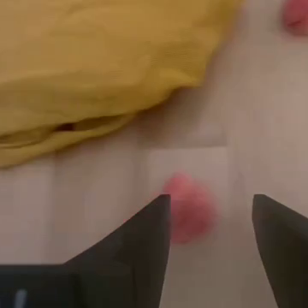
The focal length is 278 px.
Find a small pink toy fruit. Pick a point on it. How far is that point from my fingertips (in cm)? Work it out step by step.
Where the fingertips would meet: at (215, 203), depth ≈ 10.9 cm
Small pink toy fruit: at (189, 205), depth ≈ 12.4 cm
Ahead = object depth - fingertip depth = 12.4 - 10.9 = 1.5 cm
Right of the fingertips ≈ -1.0 cm
Down from the fingertips ≈ 0.4 cm
Total distance = √(ahead² + right² + down²) = √(1.5² + (-1.0)² + 0.4²) = 1.8 cm
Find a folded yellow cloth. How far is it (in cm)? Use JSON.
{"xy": [55, 60], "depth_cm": 12.4}
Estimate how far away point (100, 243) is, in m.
0.066
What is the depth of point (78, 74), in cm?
12.2
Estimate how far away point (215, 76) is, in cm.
15.7
